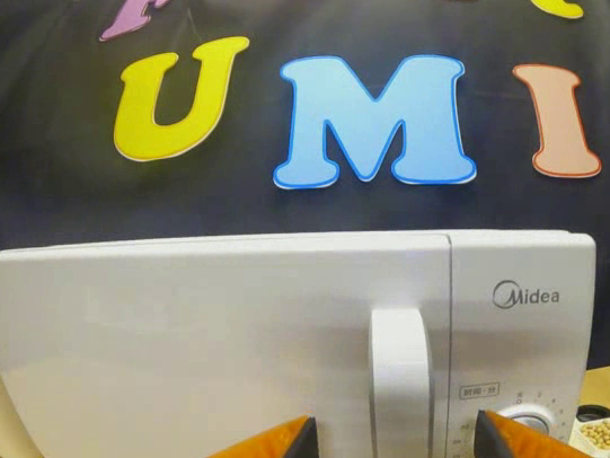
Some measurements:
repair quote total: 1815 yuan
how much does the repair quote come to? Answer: 1815 yuan
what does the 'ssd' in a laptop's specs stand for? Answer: solid-state drive
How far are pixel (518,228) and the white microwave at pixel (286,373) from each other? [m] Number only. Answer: 0.549
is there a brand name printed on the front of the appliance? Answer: yes, it says midea
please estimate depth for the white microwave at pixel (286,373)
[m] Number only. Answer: 0.139
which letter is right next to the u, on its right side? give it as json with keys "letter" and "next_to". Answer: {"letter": "m", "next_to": "u"}
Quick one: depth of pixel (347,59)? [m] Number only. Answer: 0.639
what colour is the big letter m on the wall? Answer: the letter m is light blue with a darker blue edge.
